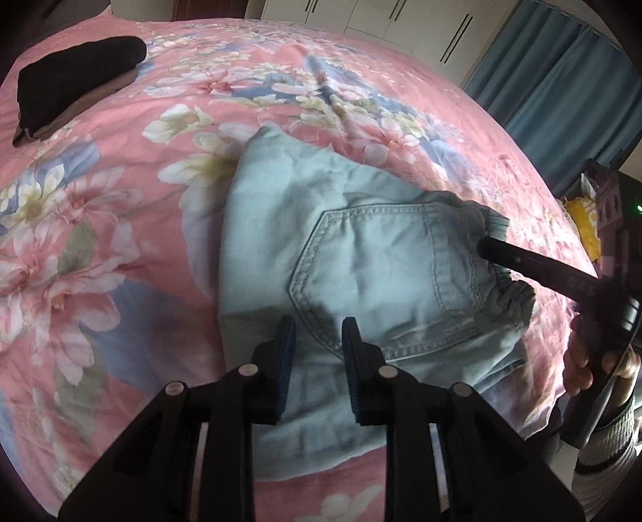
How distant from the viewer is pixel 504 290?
164mm

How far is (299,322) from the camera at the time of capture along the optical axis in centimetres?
12.2

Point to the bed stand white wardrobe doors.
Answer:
(401, 24)

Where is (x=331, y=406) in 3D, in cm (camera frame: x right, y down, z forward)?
(0.5, 7.0, 10.5)

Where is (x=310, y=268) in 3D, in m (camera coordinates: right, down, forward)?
(-0.006, 0.003, 0.132)

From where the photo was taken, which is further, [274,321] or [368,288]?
[368,288]

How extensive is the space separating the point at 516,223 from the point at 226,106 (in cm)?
44.5

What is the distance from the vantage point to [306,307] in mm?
125

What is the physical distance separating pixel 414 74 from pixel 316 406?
90.4 cm

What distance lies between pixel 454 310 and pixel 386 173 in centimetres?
11.5

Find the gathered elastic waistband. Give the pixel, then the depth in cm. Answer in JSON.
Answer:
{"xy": [509, 297], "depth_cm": 15.8}

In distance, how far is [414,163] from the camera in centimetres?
26.9

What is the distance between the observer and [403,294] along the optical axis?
0.147m

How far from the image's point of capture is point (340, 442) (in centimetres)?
9.5

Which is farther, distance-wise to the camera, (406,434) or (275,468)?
(275,468)

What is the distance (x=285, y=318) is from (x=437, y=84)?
3.053ft

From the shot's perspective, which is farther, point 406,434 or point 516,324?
point 516,324

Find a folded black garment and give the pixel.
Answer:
(76,84)

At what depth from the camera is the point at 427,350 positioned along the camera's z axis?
0.435ft

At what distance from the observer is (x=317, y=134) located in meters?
0.238
